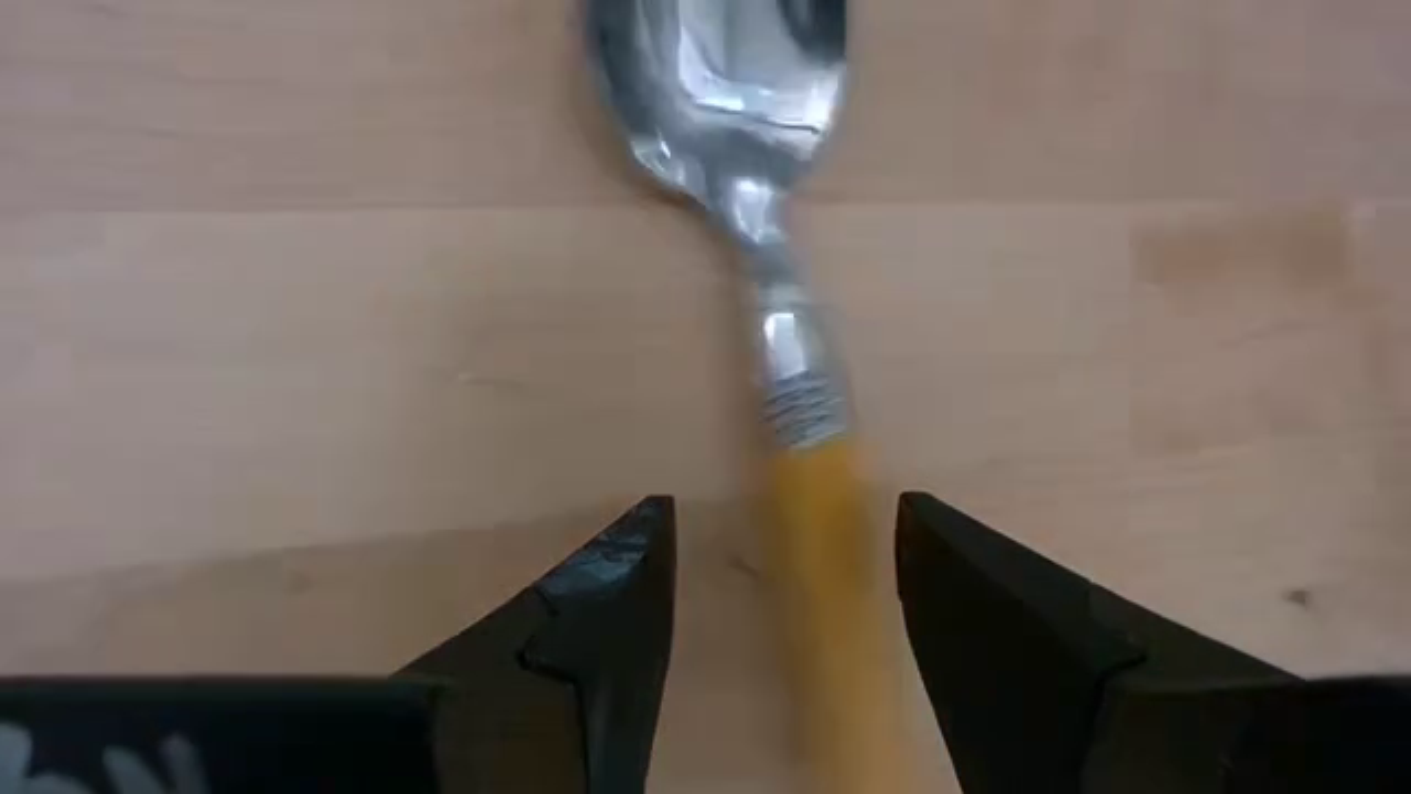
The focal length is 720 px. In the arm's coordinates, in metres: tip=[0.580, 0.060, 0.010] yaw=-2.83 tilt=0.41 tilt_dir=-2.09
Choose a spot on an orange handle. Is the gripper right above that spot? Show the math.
Orange handle: pixel (845, 660)
Going straight down, the gripper lands at: (774, 526)
Error right in the image ≈ 0.012 m
Error up in the image ≈ -0.023 m
Image right, in the arm's axes = (cos(yaw), sin(yaw)) = (cos(-2.83), sin(-2.83)) = (-0.952, -0.307)
Image up, in the arm's axes = (-sin(yaw), cos(yaw)) = (0.307, -0.952)
Move = error right × image right + error up × image up = 0.012 × (-0.952, -0.307) + (-0.023) × (0.307, -0.952) = (-0.018, 0.018) m
Goal = tip + move = (0.580, 0.060) + (-0.018, 0.018) = (0.562, 0.078) m
Distance to move = √((-0.018)² + 0.018²) = 0.025 m
Lined up (within 0.02 m)? 0.025 ≥ 0.02, so no
